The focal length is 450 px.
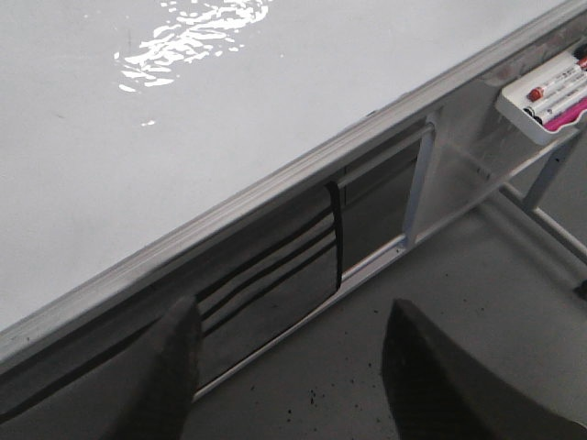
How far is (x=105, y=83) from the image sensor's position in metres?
0.289

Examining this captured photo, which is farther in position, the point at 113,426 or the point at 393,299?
the point at 393,299

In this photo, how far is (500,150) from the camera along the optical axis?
0.715 m

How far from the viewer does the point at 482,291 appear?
1147mm

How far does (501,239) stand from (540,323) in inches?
9.06

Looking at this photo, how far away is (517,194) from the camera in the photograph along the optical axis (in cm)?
118.4

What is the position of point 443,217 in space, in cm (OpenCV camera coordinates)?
(25.6, 2.7, 77.7)

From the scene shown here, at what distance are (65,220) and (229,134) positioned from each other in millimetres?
124

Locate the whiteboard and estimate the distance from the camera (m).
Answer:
(184, 120), 0.315 m

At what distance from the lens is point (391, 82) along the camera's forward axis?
1.225 ft

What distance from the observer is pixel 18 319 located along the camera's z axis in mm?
305

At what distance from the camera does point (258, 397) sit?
104.6 centimetres

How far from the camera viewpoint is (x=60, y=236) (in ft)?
0.986

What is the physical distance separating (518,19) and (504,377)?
2.892 feet

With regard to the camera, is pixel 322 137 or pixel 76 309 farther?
pixel 322 137

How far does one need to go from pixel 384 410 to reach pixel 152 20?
968 mm

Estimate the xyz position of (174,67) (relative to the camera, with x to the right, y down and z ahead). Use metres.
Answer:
(-0.080, -0.090, 0.304)

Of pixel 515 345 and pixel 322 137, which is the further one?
pixel 515 345
